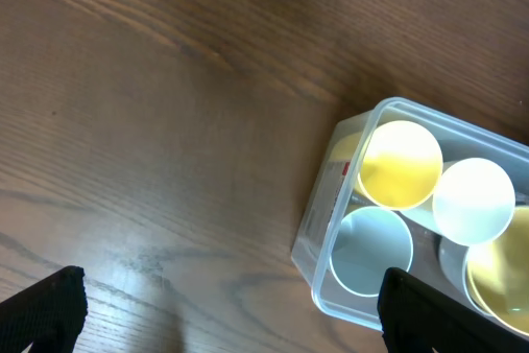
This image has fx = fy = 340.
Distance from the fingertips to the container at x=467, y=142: thirty centimetres.
